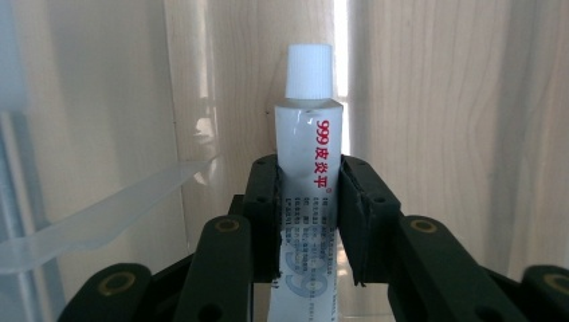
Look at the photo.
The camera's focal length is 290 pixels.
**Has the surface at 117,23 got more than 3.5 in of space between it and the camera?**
yes

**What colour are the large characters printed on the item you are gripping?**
The large characters are red.

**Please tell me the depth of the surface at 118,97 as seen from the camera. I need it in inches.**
5.5 in

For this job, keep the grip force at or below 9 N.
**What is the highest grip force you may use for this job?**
9 N.

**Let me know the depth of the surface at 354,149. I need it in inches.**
5.8 in

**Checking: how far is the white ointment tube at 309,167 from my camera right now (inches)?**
3.6 in

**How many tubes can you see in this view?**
There is one tube in view.

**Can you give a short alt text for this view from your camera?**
A black gripper holds an ointment tube with a ridged cap above a clear plastic container on a wood-grain surface.

